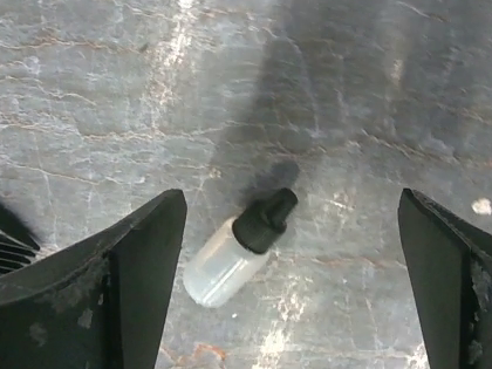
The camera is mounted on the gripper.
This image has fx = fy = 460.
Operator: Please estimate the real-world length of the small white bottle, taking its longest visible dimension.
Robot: 57 millimeters.
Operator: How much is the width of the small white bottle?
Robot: 21 millimeters.
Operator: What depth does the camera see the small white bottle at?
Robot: 166 millimeters.
